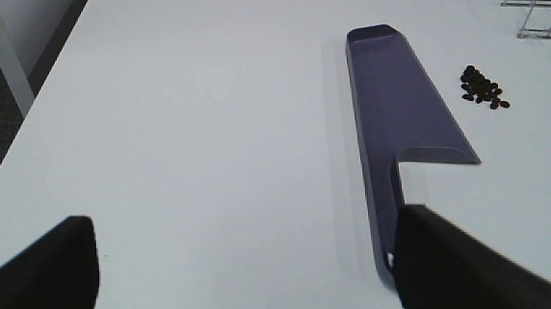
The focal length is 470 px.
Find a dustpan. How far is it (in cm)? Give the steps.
Position in the image: (406, 111)
Edges: (361, 160), (469, 145)
Size in pixels = √((469 − 361)² + (160 − 145)²) = 109 px
Real size ≈ 11.0 cm
Distance = focal length × real size ÷ size in pixels = 470 × 11.0 ÷ 109 = 47.4 cm
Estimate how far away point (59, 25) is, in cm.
70.0
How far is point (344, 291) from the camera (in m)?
0.37
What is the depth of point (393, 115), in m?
0.50
